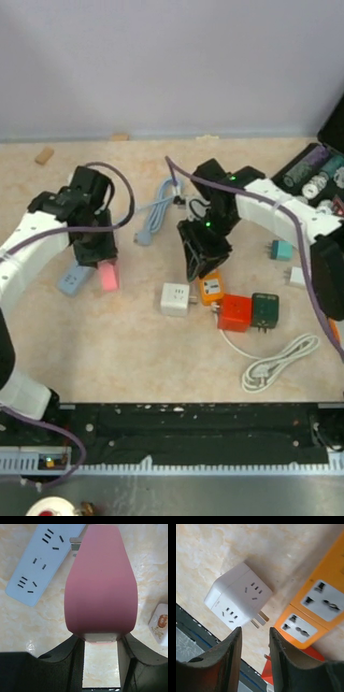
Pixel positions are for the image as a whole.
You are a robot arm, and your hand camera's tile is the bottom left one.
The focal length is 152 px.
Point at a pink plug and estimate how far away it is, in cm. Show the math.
Location: (100, 583)
Edge pixels: (65, 583), (136, 583)
Span in the image = 136 - 65 = 71 px
Actual span: about 4.0 cm
Depth = focal length * actual span / span in the image = 152 * 4.0 / 71 = 8.6 cm
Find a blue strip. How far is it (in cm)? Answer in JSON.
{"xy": [44, 563], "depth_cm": 19.2}
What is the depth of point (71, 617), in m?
0.085
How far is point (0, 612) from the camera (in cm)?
24.8
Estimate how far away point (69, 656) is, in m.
0.074
